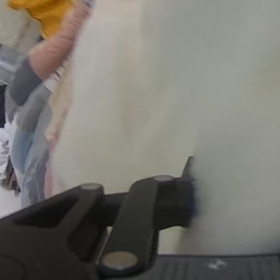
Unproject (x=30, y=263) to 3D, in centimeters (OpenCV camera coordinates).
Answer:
(-2.3, 2.5, 6.1)

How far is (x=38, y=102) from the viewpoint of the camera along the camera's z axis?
0.991m

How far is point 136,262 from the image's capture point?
61mm

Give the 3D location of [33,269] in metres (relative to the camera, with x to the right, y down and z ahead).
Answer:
(-0.022, 0.025, 0.059)

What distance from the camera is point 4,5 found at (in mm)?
1307

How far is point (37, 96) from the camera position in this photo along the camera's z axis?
0.986m

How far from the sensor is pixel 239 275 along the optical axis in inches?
2.19

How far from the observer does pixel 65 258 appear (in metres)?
0.063

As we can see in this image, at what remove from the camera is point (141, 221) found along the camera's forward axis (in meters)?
0.079

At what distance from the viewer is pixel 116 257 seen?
0.064 metres

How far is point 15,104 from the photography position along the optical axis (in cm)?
109.1
